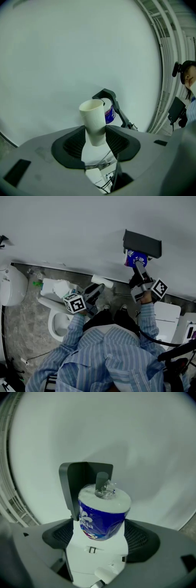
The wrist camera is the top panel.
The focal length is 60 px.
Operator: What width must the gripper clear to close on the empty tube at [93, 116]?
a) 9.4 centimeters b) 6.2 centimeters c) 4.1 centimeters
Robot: c) 4.1 centimeters
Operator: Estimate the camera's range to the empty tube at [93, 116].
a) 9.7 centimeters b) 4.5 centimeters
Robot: a) 9.7 centimeters
